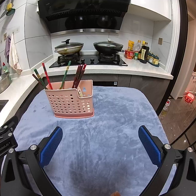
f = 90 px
The spot at (38,107) appears at a camera distance of 0.438 m.
The z-distance from the camera to the spot at (95,109) is 0.427 m.
The straight-line distance between the spot at (175,89) and the spot at (53,56) is 2.641 m.
Of the spot at (149,30) and the spot at (102,90), the one nearer the lens is the spot at (102,90).
The camera's distance to the spot at (175,89) comes out to 1.695 m.
A straight line from the spot at (102,90) to the spot at (125,117) would be 0.242 m long.
